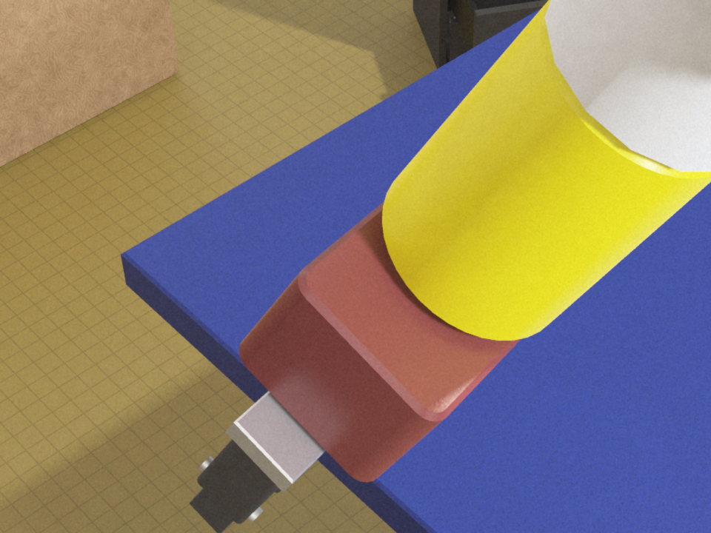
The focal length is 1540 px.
Q: Who's closer to the camera, point (549,300) or point (67,253)? Reply in plain English.
A: Checking point (549,300) against point (67,253), the one with less depth is point (549,300).
Q: From this vantage point, how far off is point (518,83)? Give it in inches. Reply in plain English.
A: Point (518,83) has a depth from the camera of 11.9 inches.
Q: how far away is point (331,289) from the camera in this shot
Give it in inches. Reply in plain English.
A: Point (331,289) is at a depth of 13.1 inches.
Q: Estimate the distance between the camera and point (288,339). Give it in inches. Reply in plain English.
A: Looking through the camera, point (288,339) is about 13.4 inches away.
Q: How far into the scene is point (669,134), counting from the camera? Give it in inches. Reply in plain English.
A: In camera coordinates, point (669,134) has a depth of 11.2 inches.
